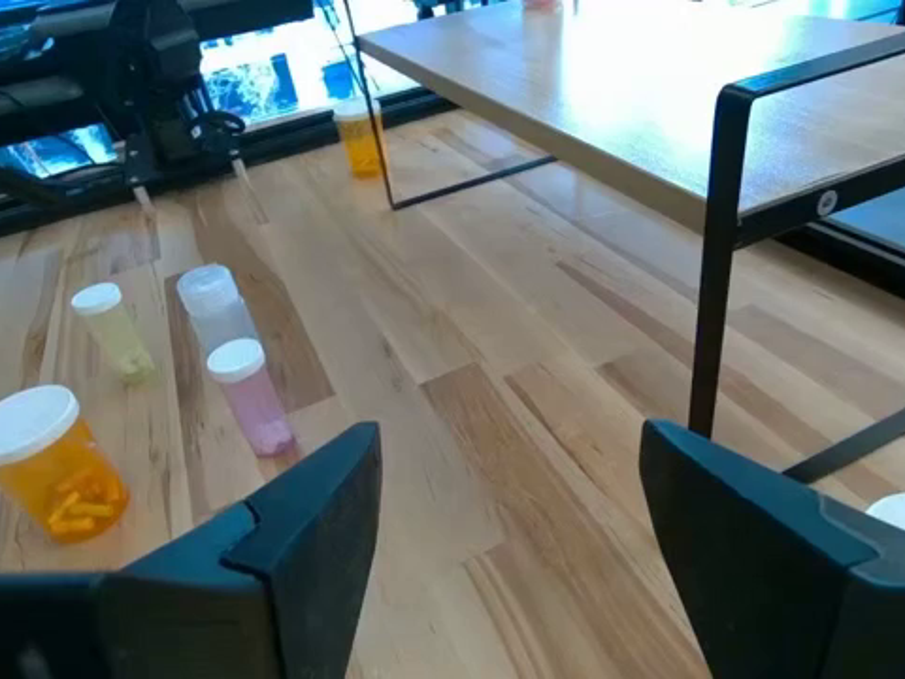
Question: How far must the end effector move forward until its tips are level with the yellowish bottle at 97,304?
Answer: Approximately 251 millimetres.

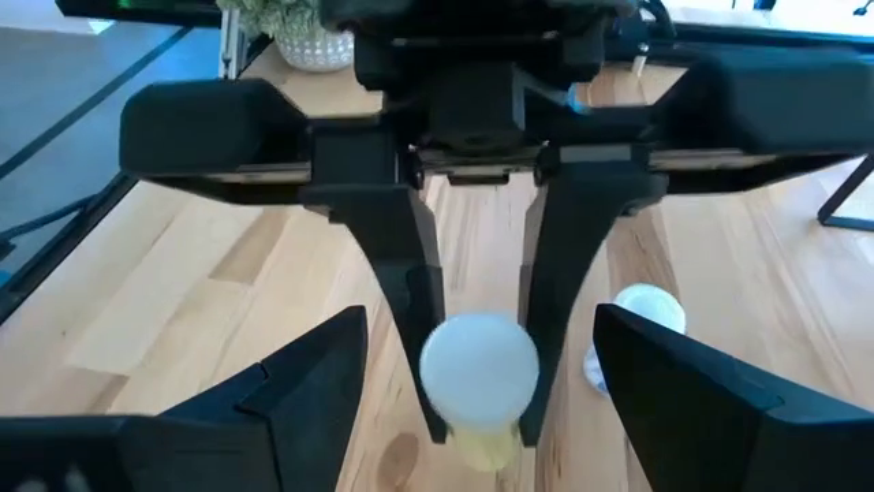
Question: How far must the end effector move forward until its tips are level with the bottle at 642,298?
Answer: Approximately 87 millimetres.

